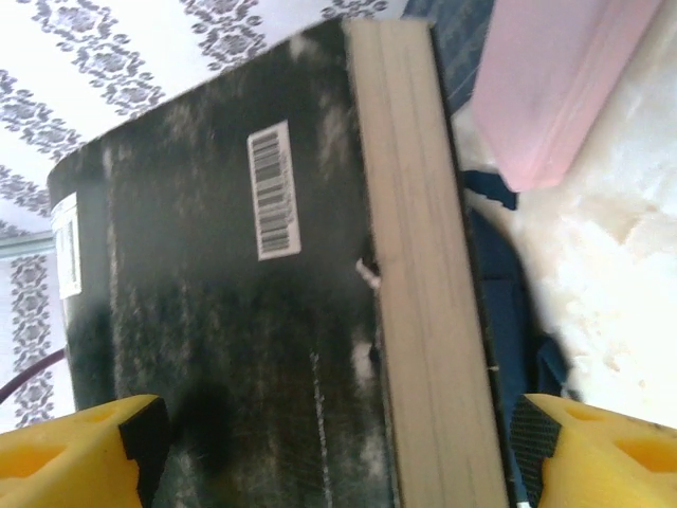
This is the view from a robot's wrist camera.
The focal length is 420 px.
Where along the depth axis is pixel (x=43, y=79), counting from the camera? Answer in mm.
It's about 439mm away.
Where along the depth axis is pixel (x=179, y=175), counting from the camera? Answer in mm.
It's about 100mm away.
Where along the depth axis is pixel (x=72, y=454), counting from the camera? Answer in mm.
It's about 65mm away.
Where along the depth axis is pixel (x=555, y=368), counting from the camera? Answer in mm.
It's about 283mm away.
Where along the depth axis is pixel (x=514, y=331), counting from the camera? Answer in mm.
It's about 311mm away.
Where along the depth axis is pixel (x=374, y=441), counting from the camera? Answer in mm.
It's about 72mm away.
